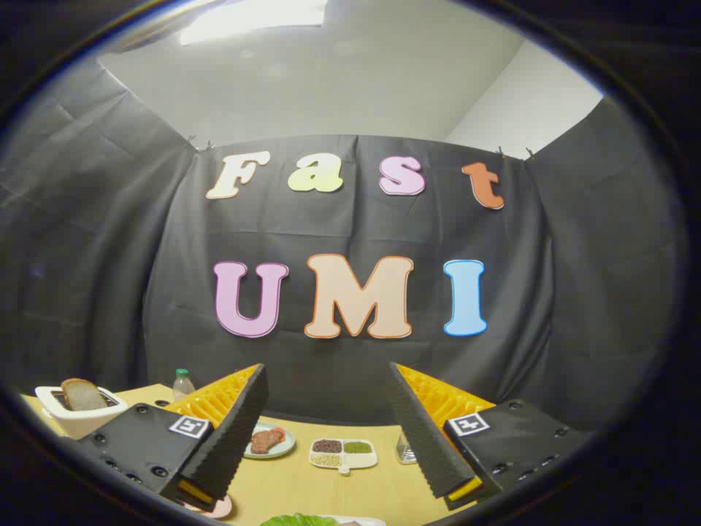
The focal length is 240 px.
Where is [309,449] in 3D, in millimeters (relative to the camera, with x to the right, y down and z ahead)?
(-94, 550, 423)

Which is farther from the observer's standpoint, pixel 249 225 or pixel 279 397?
pixel 249 225

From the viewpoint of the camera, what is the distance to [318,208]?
34.13 inches

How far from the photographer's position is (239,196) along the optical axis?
0.92 m

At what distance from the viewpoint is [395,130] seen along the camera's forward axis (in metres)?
2.07

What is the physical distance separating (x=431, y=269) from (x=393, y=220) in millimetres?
235

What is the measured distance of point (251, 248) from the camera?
0.83m

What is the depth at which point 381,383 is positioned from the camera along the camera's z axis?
0.67 m

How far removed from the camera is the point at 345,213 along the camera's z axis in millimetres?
851

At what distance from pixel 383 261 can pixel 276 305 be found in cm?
39.3

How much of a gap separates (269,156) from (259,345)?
0.95 m

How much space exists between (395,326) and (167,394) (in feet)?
2.88

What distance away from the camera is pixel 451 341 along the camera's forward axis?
2.274 ft

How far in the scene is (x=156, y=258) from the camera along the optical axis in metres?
0.83

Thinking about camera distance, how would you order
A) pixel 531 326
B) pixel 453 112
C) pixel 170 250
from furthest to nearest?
pixel 453 112, pixel 170 250, pixel 531 326

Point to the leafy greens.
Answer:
[298, 520]

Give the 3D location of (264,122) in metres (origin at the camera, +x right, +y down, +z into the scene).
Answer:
(-0.803, -1.601, 1.849)

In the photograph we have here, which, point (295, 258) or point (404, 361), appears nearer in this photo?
point (404, 361)
